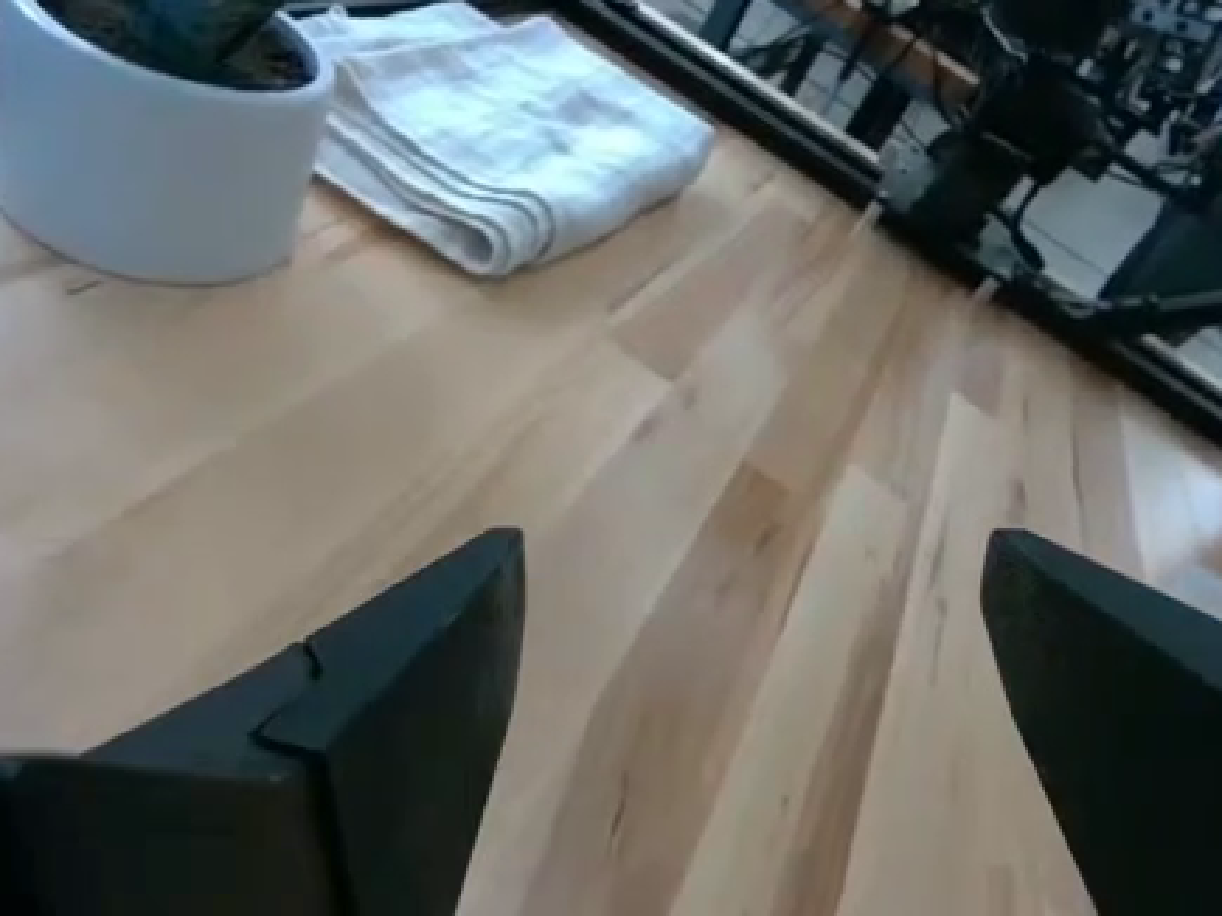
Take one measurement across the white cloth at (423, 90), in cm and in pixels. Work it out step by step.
Actual size ~ 19.3 cm
Opposite edges: (312, 17), (624, 223)
Size in the image = sqrt((624 - 312)**2 + (223 - 17)**2) = 374 px
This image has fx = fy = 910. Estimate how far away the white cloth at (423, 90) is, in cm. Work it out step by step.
Depth = focal length * actual size / size in the image = 910 * 19.3 / 374 = 47.0 cm
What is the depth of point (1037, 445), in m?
0.56
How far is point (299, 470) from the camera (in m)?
0.28
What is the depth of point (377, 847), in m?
0.07
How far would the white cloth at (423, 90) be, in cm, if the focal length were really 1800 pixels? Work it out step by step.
Depth = focal length * actual size / size in the image = 1800 * 19.3 / 374 = 92.9 cm
